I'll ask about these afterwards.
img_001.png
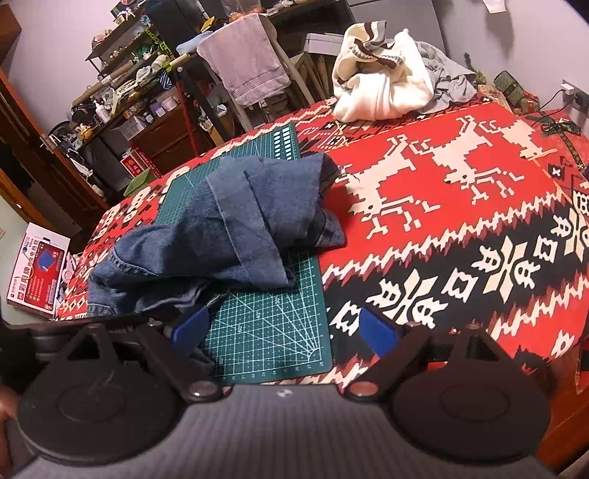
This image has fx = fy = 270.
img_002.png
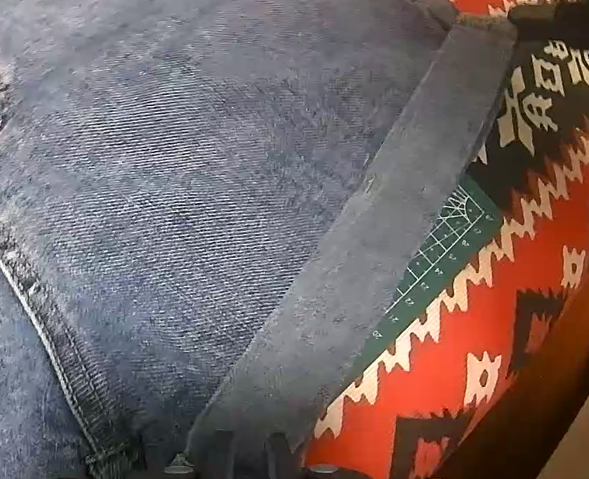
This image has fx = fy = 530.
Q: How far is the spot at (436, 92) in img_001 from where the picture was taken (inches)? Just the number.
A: 13.2
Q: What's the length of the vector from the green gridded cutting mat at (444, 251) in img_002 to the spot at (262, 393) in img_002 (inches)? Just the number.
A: 3.9
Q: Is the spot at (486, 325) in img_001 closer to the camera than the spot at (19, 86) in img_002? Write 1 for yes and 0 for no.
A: 1
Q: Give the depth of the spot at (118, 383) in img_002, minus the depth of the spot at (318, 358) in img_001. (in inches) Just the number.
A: -1.5
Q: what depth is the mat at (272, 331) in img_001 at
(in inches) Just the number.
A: 9.0
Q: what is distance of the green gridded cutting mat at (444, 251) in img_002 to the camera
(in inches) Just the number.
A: 8.4
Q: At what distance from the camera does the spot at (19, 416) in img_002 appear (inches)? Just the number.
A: 5.8
